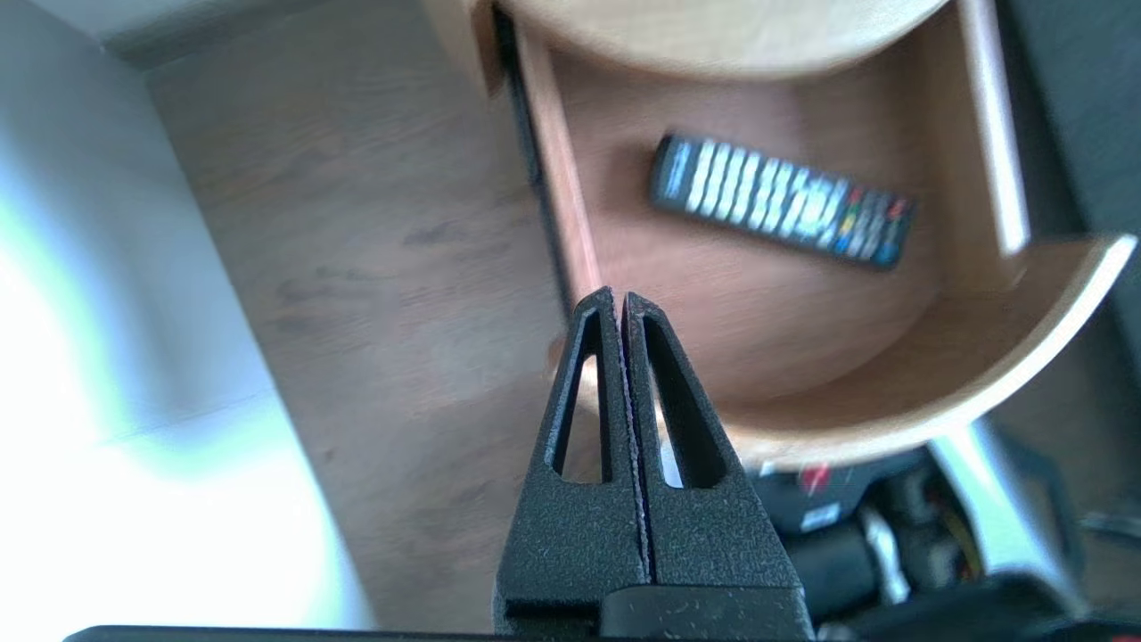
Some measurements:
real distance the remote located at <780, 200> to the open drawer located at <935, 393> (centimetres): 15.6
